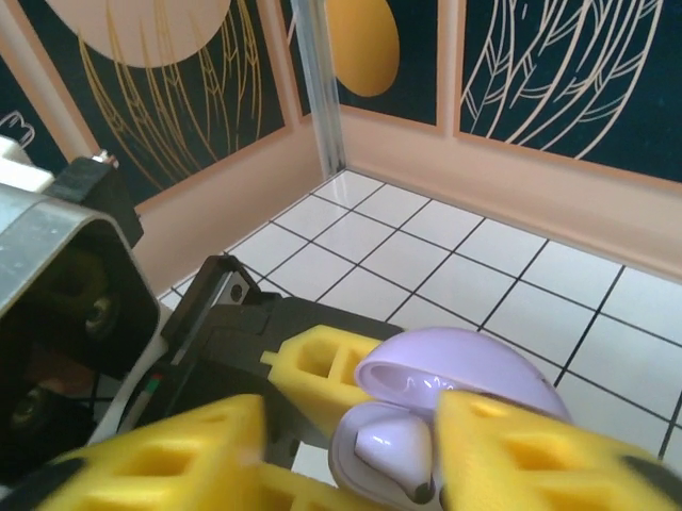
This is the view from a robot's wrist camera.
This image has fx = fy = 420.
Prompt: Depth to the point at (396, 68), please. I need it in mm.
Response: 671

Prompt: Estimate the distance between the camera and the point at (475, 194). I need it in mm.
Response: 703

Prompt: depth from camera for the point at (146, 243)
I need it in mm.
Response: 656

Prompt: Give the 3D distance separating the point at (396, 68) and the point at (475, 194). I need it in mm.
Response: 241

